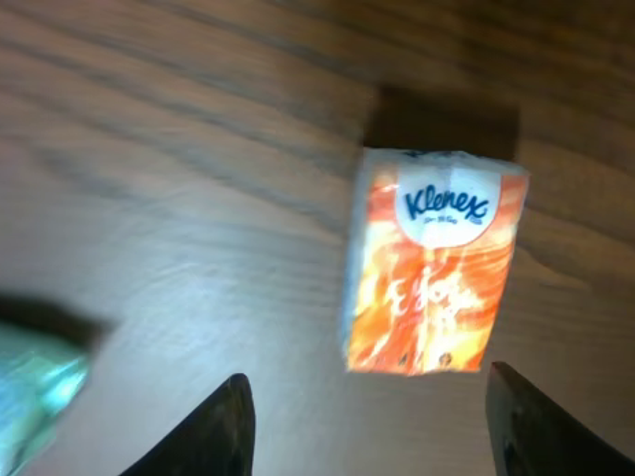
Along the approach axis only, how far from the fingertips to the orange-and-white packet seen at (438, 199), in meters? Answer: 0.055 meters
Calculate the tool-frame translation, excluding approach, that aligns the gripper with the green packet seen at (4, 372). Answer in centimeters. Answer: left 11.4 centimeters; down 2.5 centimeters
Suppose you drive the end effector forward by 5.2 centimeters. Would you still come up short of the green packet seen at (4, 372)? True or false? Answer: false
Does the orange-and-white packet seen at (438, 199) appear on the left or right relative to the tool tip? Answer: right
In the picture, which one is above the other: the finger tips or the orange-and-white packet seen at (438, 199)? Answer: the orange-and-white packet seen at (438, 199)
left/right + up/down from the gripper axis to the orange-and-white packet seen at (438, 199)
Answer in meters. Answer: right 0.023 meters; up 0.028 meters
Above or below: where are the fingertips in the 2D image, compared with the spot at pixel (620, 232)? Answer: below
